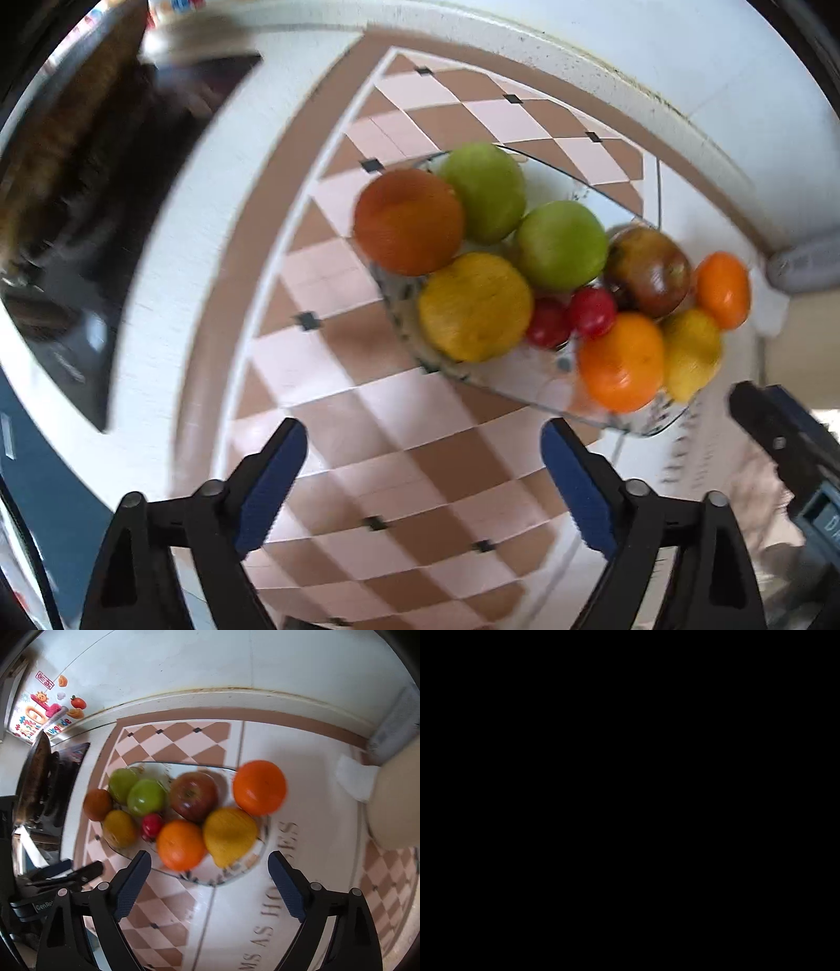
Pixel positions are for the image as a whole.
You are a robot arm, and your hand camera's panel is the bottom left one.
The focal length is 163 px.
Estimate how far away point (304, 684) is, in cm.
17.6
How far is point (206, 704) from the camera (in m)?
0.28
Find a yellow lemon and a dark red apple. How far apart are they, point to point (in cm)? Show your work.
Yellow lemon: pixel (230, 835), depth ~ 16.0 cm
Dark red apple: pixel (194, 796), depth ~ 17.9 cm
Difference in the image plane ~ 5.4 cm
Depth difference = 17.9 - 16.0 = 1.9 cm
Total distance = sqrt(difference in the image plane**2 + depth difference**2) = sqrt(5.4**2 + 1.9**2) = 5.7 cm
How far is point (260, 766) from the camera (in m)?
0.16
